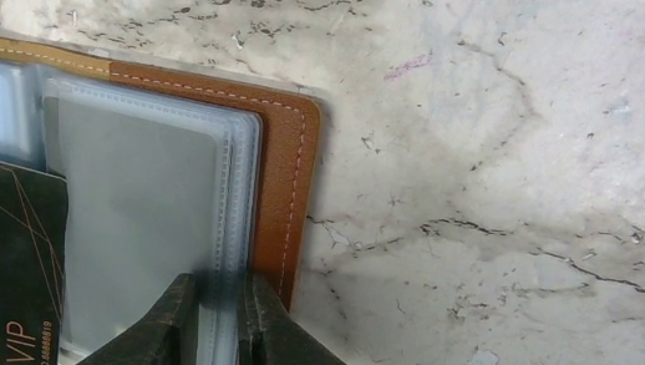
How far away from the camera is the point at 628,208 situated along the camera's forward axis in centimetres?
12.3

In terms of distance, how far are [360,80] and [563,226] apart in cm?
5.5

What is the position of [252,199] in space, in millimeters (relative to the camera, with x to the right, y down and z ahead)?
(-18, 4, 135)

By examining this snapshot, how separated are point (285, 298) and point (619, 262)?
0.078 metres

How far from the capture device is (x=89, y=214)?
5.81 inches

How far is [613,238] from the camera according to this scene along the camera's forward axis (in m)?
0.125

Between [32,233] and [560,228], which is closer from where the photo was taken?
[560,228]

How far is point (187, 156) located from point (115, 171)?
0.023 metres

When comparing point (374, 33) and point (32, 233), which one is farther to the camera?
point (32, 233)

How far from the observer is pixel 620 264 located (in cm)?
12.6

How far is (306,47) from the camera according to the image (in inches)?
5.08

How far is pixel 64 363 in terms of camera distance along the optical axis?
6.92 inches

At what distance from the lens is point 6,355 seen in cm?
16.8

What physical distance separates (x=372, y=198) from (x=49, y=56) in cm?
9.6

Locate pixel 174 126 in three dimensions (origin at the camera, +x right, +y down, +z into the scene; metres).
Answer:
(-0.038, -0.014, 0.134)

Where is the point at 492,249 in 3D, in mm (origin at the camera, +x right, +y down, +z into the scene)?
(39, 16, 133)

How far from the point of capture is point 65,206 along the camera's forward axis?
0.487 ft

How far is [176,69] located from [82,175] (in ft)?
0.131

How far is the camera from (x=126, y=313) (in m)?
0.156

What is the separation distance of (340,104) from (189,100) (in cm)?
3.8
